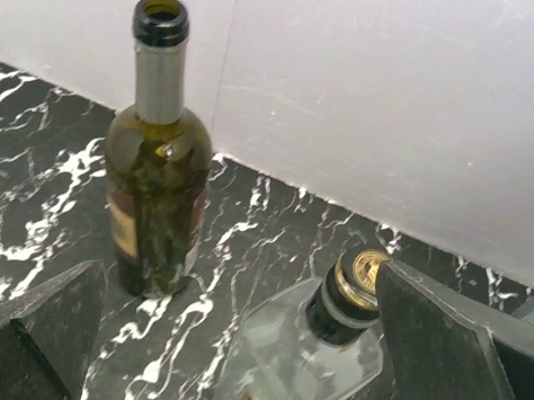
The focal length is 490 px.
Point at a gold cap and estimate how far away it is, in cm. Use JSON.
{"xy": [361, 274], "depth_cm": 19.3}
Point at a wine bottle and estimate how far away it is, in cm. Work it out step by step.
Pixel: (157, 181)
Endpoints: (106, 146), (211, 146)
Apparent size = 211 - 106 = 105 px
True size ~ 6.8 cm
Distance from the camera = focal length * true size / apparent size = 490 * 6.8 / 105 = 31.7 cm
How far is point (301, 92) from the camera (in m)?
0.469
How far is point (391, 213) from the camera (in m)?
0.542
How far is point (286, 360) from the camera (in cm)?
24.8
